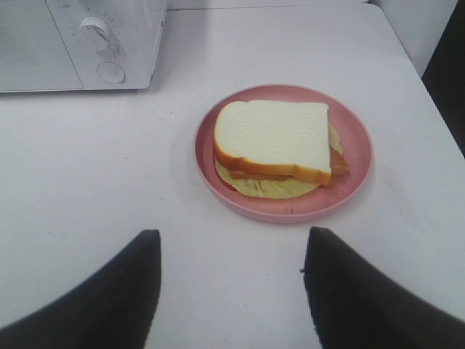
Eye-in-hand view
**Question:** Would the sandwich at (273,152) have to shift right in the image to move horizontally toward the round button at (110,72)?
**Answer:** no

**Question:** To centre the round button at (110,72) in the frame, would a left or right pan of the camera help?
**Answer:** left

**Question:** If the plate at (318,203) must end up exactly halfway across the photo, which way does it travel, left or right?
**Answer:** left

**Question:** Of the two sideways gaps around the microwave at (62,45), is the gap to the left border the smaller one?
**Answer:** yes

